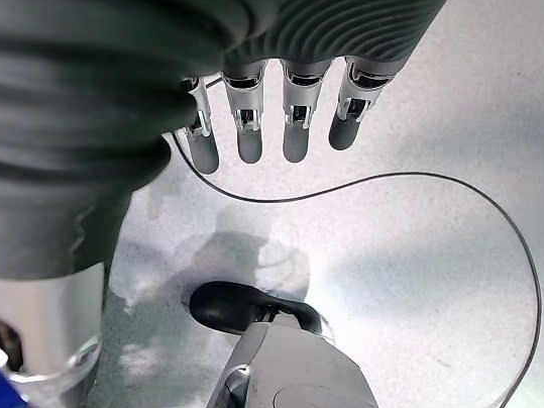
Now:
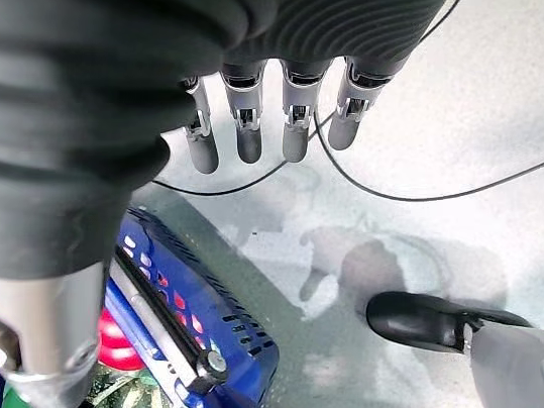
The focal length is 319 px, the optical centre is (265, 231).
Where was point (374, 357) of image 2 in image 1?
[192, 344]
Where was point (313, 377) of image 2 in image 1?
[128, 367]
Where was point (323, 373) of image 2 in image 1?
[139, 363]
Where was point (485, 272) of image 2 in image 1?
[295, 269]
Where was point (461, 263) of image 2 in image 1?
[278, 260]
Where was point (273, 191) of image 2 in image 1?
hidden
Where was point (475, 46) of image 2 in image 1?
hidden
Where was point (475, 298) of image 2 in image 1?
[284, 291]
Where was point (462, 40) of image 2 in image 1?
hidden
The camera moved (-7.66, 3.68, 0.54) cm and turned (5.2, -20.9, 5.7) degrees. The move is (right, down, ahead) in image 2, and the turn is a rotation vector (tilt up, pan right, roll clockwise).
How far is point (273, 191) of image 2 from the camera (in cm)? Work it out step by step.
Same point in image 1: hidden, so can't triangulate
Depth ≈ 56.7 cm
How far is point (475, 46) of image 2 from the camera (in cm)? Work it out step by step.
Same point in image 1: hidden, so can't triangulate
Depth ≈ 51.9 cm
